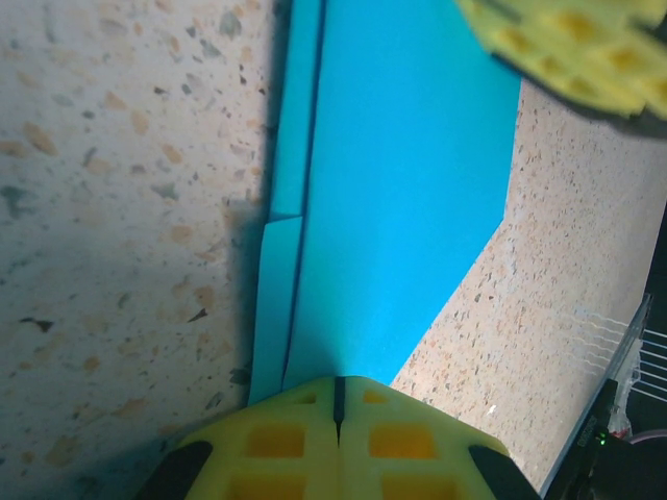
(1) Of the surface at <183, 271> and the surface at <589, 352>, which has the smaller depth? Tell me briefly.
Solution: The surface at <183, 271>, it seems.
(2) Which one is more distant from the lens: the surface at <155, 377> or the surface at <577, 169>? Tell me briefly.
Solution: Looks like the surface at <577, 169>.
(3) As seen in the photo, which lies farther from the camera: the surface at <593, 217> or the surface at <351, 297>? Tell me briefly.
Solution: The surface at <593, 217> is the farther one.
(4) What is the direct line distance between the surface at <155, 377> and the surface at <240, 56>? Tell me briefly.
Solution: Roughly 51 mm in a straight line.
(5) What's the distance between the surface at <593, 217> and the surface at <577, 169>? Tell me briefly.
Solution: Somewhere around 61 mm.
